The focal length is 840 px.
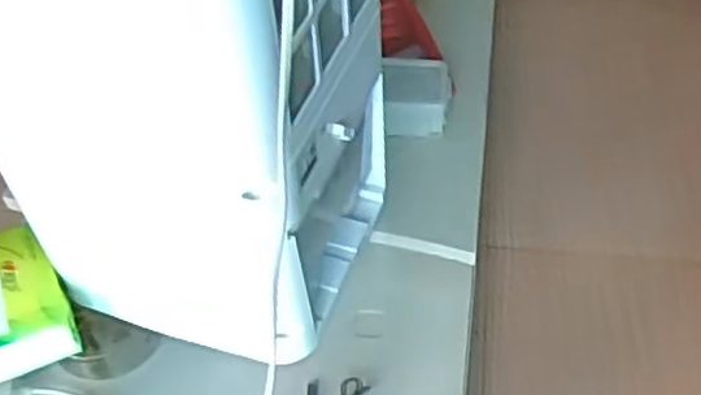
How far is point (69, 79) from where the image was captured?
0.70 meters

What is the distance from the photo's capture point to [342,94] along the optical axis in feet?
2.26

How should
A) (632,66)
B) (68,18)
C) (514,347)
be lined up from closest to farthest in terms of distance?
(68,18), (514,347), (632,66)

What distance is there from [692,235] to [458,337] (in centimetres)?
63.7

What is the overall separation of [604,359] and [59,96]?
1051 mm

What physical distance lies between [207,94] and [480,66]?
25.00 inches

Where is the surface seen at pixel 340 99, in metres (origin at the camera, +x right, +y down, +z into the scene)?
(-0.007, -0.080, 0.692)

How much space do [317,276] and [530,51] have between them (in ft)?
2.66

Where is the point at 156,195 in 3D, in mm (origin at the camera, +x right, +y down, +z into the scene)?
(-174, -2, 780)

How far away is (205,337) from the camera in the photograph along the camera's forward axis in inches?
33.21

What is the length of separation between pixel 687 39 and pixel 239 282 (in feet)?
3.92

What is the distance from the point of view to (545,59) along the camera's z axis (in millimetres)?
1509

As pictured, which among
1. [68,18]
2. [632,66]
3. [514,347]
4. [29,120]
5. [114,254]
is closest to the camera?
[68,18]

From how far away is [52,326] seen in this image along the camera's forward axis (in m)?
0.82

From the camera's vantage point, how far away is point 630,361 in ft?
4.70

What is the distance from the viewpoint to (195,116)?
2.393ft

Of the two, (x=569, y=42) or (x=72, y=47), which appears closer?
(x=72, y=47)

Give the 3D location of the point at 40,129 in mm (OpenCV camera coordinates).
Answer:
(-256, -56, 728)

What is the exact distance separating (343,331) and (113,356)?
29.3 cm

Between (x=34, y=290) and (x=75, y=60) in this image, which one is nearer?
(x=75, y=60)

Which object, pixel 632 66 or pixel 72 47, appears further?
pixel 632 66

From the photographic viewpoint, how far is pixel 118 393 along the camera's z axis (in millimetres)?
1086

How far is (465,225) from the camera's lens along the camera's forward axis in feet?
3.73
